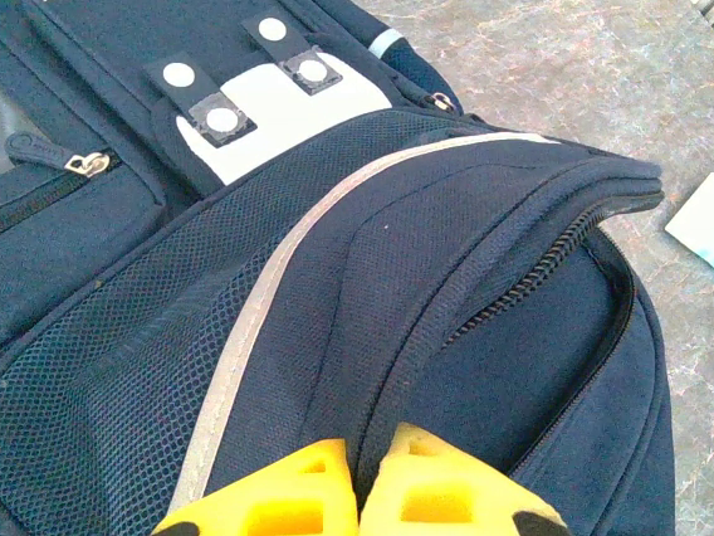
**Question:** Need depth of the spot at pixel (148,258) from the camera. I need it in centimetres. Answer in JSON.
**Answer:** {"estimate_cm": 17.2}

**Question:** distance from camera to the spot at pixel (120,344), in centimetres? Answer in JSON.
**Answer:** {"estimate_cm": 16.2}

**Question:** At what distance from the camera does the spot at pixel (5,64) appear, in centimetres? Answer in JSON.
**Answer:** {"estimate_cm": 22.6}

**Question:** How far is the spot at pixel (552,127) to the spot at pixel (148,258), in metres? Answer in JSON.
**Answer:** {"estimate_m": 0.362}

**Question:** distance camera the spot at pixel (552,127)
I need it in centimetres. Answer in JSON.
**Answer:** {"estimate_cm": 41.9}

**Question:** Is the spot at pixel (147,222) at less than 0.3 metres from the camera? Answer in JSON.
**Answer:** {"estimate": true}

